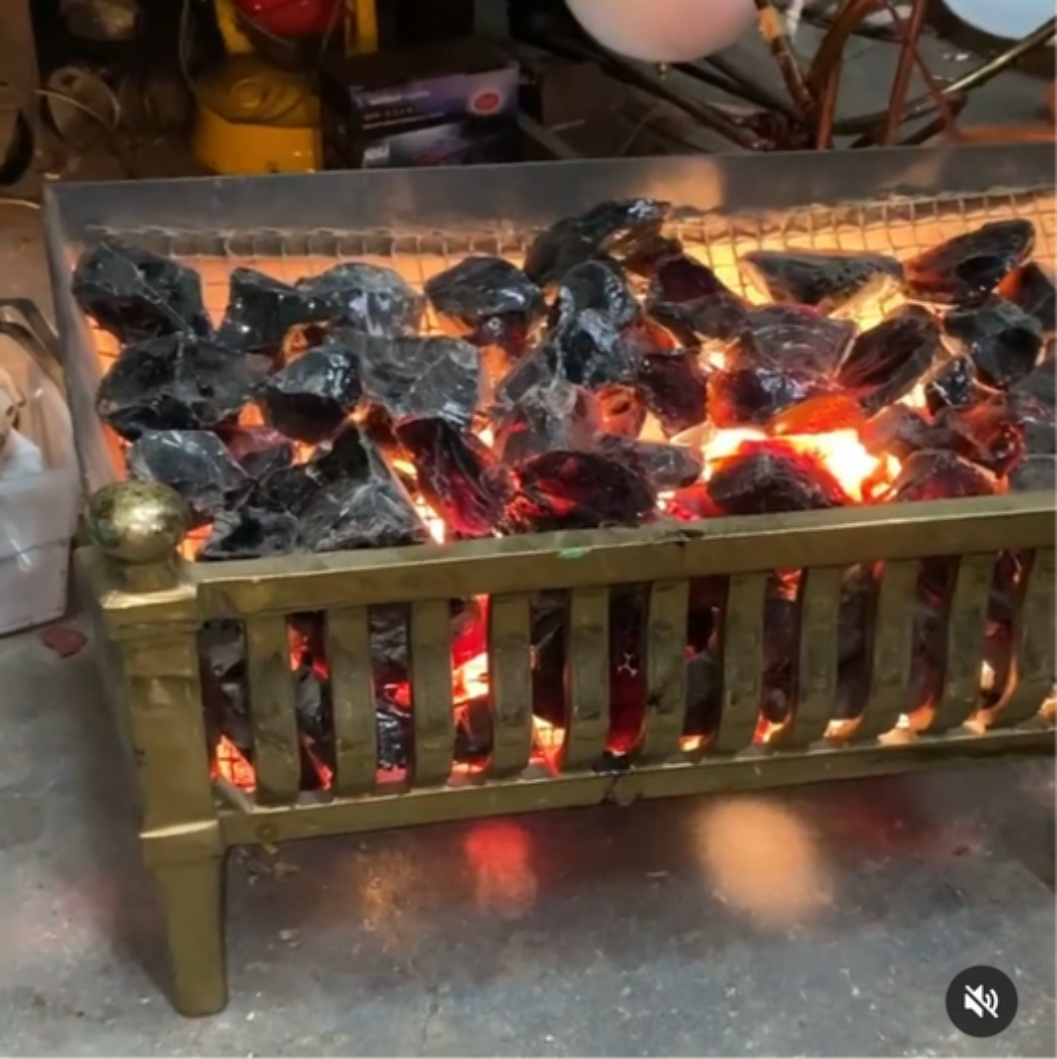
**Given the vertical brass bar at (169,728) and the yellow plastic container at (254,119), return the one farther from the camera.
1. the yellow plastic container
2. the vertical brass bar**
1

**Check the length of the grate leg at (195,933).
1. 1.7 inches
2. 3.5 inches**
2

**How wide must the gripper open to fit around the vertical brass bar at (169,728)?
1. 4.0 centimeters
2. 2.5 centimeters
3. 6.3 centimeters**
1

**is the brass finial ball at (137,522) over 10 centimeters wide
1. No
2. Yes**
1

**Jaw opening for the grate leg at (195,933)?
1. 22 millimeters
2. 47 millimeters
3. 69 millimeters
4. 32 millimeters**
4

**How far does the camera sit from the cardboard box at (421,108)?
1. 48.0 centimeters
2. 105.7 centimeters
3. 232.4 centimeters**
3

